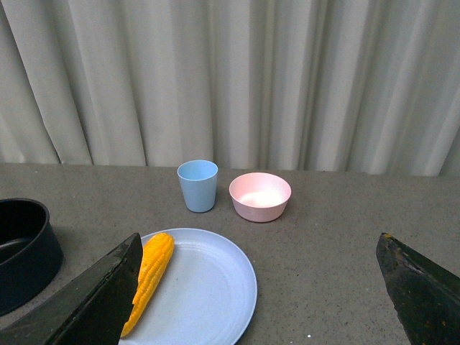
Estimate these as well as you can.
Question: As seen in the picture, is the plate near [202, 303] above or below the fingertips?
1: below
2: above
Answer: 1

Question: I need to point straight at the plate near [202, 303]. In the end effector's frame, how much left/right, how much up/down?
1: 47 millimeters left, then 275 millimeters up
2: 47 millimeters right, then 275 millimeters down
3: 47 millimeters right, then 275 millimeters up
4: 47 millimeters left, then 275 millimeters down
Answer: 4

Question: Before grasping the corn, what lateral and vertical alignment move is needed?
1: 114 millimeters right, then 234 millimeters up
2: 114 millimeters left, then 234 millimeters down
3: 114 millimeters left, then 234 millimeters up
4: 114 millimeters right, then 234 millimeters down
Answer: 2

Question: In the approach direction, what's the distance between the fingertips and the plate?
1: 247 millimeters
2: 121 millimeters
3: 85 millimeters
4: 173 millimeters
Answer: 4

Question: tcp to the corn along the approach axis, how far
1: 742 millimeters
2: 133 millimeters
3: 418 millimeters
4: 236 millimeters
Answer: 4

